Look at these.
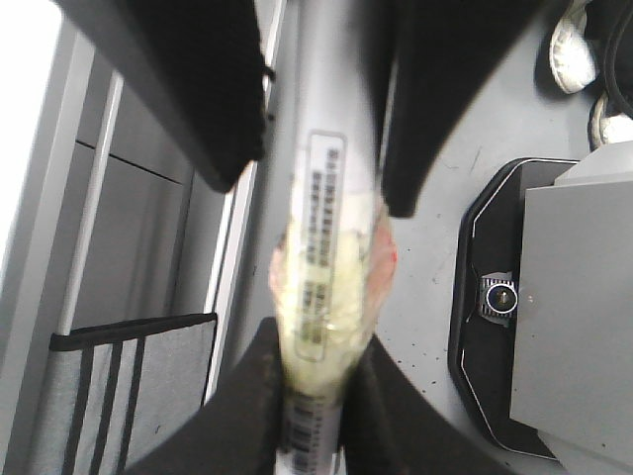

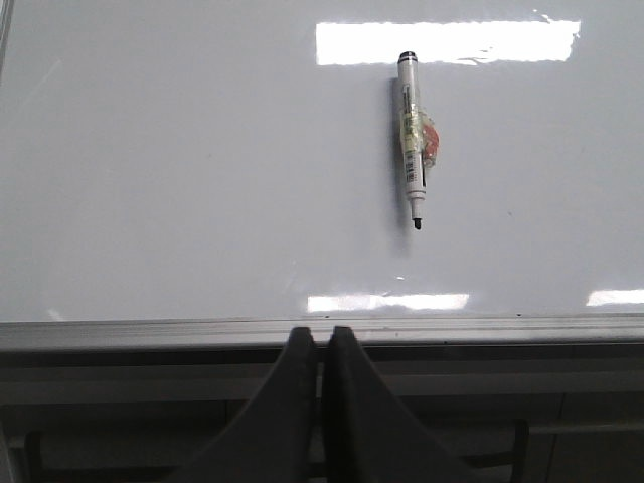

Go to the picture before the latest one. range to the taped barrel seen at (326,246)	8.6cm
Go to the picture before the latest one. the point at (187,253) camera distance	108.5cm
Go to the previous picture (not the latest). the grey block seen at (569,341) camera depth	64.7cm
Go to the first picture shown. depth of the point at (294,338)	9.1cm
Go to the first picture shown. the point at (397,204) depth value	8.3cm
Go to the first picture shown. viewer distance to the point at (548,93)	101.7cm
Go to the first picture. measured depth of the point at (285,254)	9.1cm
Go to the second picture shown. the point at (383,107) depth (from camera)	38.8cm
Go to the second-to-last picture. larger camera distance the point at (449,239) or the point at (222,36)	the point at (449,239)
